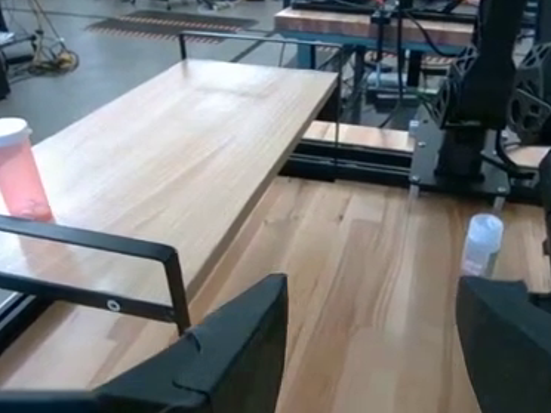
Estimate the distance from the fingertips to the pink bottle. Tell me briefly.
My estimate: 10.0 in.
